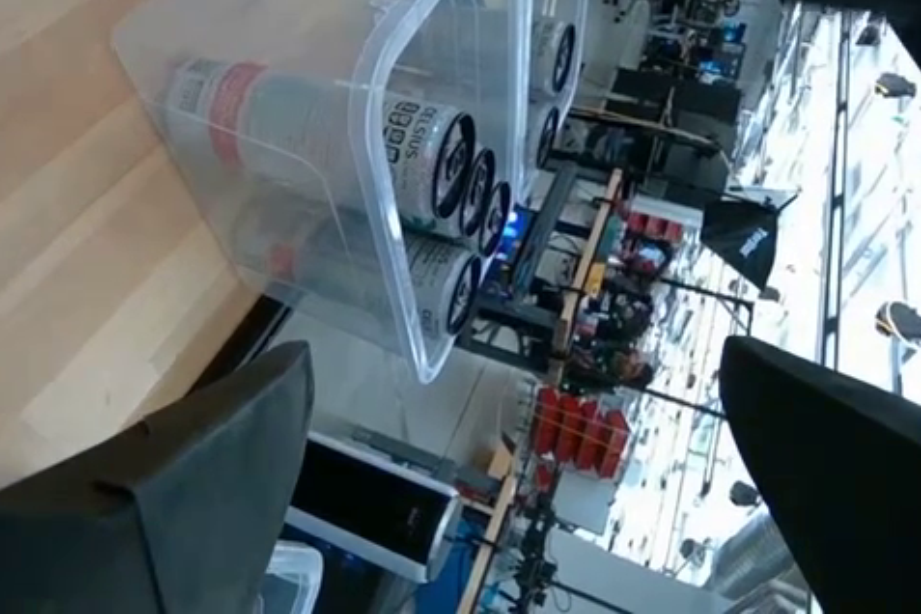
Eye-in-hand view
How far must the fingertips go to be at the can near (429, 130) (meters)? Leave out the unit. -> 0.193
